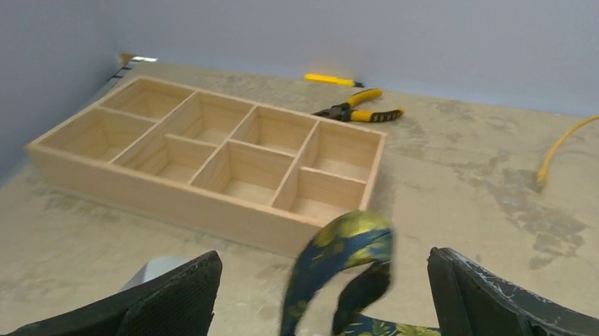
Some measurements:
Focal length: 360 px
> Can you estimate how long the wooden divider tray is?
Approximately 30.4 centimeters
